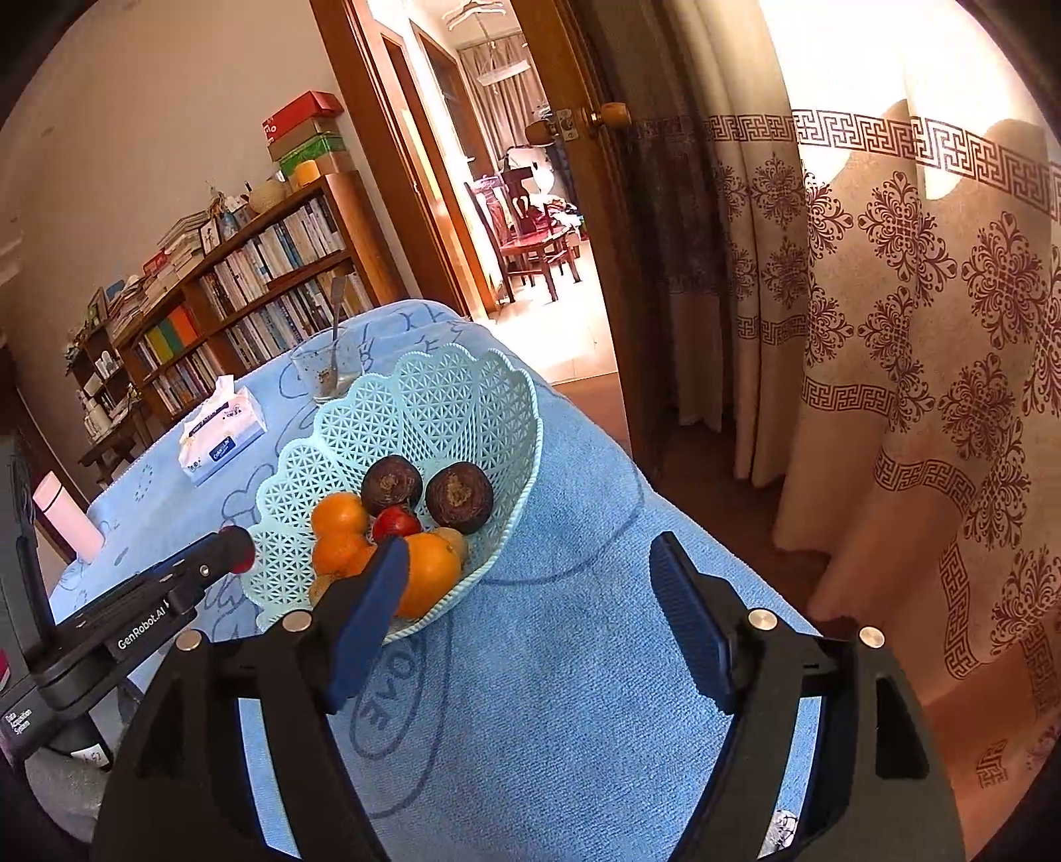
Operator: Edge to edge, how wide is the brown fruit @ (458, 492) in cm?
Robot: 3.8 cm
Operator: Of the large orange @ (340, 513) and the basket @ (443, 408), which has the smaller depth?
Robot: the large orange
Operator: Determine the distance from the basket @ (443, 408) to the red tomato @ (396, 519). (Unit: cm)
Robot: 9.6 cm
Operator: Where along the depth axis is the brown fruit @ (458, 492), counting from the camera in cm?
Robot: 22.3 cm
